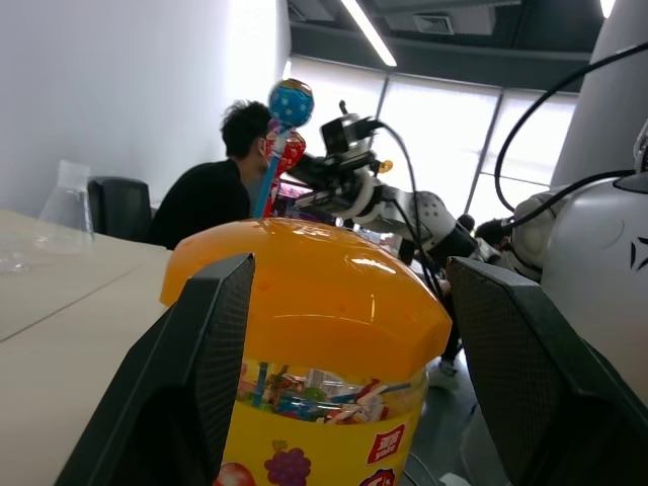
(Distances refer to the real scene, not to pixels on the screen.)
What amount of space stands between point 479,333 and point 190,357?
5.9 cm

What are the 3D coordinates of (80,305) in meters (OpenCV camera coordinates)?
(-0.309, 0.078, 0.504)

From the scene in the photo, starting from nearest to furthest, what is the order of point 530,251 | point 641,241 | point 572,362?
point 572,362
point 641,241
point 530,251

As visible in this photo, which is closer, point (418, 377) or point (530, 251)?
point (418, 377)

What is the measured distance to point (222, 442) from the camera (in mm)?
73

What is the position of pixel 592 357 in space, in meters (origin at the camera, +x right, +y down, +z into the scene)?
(0.042, 0.018, 0.062)

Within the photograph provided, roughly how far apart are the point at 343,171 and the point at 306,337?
1.067 ft

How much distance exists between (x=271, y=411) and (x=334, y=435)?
26mm

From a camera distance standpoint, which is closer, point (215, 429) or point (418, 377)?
point (215, 429)

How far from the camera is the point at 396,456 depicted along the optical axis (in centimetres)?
16.6

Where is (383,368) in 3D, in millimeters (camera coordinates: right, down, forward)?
(22, 46, 148)

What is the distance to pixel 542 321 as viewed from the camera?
0.220 feet

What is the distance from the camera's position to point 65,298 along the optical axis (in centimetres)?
51.0

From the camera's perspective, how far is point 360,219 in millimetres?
469

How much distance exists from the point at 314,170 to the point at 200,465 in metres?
0.404

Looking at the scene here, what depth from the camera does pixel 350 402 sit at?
0.150 m

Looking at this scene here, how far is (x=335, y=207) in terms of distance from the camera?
46.3cm

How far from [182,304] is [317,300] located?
0.079m

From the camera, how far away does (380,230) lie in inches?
19.13

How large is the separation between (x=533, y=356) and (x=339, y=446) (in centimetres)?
10.8

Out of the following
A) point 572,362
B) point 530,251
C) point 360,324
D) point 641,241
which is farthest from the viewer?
point 530,251

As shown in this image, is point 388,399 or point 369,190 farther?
point 369,190

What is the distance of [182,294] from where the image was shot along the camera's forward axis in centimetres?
7.4
